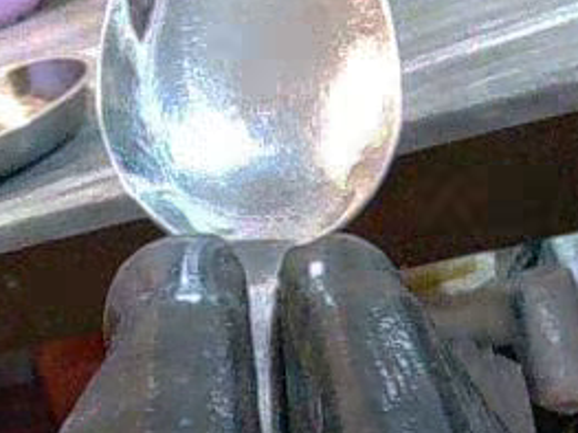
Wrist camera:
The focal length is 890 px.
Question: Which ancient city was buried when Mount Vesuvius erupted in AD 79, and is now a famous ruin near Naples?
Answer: Pompeii was buried by the eruption of Mount Vesuvius in AD 79.

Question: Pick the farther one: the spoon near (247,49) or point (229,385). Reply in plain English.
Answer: The spoon near (247,49) sits farther back.

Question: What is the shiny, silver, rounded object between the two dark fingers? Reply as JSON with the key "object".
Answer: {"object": "spoon"}

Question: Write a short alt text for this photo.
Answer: Close-up view from a robot gripper

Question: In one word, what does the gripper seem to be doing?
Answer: Holding

